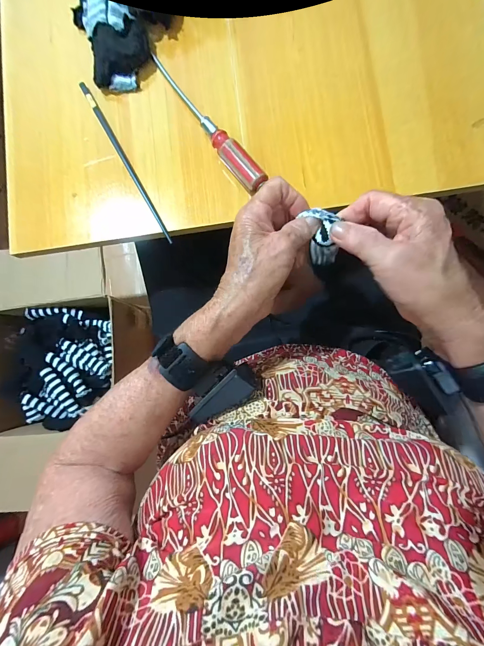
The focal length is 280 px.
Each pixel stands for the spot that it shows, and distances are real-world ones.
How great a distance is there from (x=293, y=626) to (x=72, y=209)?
420 mm

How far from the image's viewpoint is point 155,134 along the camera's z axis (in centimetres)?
34.6

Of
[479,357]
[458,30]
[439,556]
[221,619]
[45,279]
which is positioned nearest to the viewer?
[221,619]

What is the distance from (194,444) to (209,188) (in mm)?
277

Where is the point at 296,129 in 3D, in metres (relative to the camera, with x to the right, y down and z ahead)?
(0.064, -0.224, 0.329)

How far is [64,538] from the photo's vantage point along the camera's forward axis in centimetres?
18.8

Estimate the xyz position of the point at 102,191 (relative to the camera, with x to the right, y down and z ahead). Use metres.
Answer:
(-0.170, -0.159, 0.344)

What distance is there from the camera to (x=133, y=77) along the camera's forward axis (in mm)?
348

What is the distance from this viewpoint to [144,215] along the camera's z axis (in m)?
0.333

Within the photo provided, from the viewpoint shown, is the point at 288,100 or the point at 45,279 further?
the point at 45,279

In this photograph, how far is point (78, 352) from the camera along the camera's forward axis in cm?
58.6

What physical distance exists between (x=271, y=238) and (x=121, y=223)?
0.665ft

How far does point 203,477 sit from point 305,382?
12.4cm

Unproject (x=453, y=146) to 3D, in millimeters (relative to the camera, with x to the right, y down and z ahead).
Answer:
(233, -195, 313)

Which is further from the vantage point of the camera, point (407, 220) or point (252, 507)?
point (407, 220)

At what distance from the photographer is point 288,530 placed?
0.175 meters

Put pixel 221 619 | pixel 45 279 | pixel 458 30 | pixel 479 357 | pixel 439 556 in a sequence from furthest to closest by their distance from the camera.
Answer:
pixel 45 279 → pixel 458 30 → pixel 479 357 → pixel 439 556 → pixel 221 619

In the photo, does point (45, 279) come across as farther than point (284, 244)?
Yes

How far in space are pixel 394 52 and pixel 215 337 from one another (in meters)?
0.385

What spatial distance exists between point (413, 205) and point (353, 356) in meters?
0.172

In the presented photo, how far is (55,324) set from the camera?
1.963 feet

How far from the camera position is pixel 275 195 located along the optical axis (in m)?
0.244

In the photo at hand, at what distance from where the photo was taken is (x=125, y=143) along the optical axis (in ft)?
1.134
